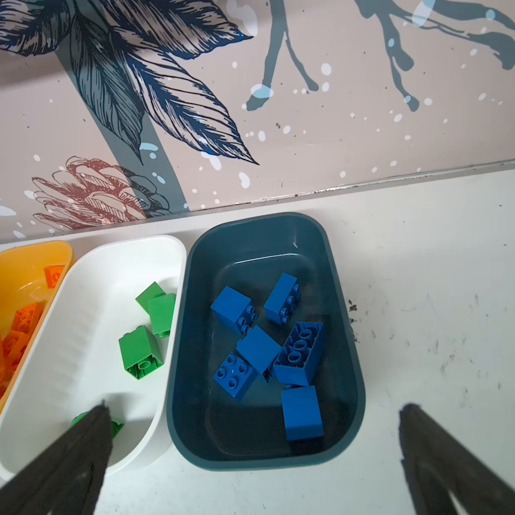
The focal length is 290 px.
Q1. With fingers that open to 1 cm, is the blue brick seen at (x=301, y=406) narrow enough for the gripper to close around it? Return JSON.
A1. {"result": false}

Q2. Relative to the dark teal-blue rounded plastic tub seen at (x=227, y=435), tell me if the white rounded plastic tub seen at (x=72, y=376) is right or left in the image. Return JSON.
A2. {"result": "left"}

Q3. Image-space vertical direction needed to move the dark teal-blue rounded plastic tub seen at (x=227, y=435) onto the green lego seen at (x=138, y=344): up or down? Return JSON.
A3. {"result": "up"}

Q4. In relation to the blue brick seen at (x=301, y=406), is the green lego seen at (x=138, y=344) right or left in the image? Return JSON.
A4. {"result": "left"}

